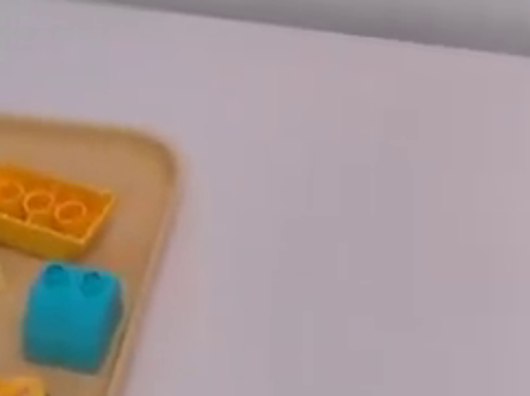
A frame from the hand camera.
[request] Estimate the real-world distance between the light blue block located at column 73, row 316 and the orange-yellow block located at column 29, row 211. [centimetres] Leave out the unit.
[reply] 6.7
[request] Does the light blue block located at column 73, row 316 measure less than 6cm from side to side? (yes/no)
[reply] yes
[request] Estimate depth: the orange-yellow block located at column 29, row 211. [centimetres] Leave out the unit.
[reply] 39.0
